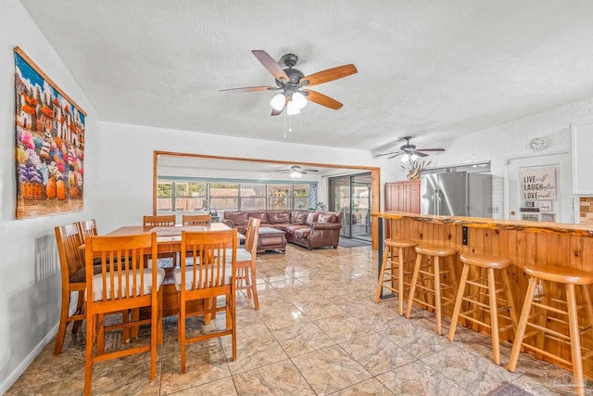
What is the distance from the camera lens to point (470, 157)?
16.3 ft

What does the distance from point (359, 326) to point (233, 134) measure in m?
3.61

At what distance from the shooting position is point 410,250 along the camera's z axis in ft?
10.5

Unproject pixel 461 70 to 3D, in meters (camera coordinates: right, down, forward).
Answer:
(1.54, -1.19, 2.54)

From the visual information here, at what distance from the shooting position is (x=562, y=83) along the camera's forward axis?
2865 millimetres

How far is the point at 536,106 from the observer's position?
3568mm

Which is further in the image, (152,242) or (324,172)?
(324,172)

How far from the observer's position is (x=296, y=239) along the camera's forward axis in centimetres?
699

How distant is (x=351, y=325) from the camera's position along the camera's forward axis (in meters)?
2.55

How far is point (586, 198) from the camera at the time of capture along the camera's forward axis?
11.2 feet

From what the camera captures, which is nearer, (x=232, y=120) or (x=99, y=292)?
(x=99, y=292)

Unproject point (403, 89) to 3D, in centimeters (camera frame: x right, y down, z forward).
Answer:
(116, -118, 296)

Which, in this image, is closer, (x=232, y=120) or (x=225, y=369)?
(x=225, y=369)

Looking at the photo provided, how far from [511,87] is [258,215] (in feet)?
21.2

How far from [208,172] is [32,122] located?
6619 mm

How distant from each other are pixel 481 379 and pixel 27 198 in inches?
127

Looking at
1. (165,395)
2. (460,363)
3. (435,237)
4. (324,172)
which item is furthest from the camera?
(324,172)

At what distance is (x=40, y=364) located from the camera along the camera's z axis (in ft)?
6.41

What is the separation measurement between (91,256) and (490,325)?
9.59ft

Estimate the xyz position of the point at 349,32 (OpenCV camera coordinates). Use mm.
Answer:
(386, -1195, 1980)

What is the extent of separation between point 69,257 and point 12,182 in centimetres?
74

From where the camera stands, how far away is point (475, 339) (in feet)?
7.47

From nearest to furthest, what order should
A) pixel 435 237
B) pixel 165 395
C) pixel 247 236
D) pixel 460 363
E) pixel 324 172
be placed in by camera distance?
1. pixel 165 395
2. pixel 460 363
3. pixel 435 237
4. pixel 247 236
5. pixel 324 172
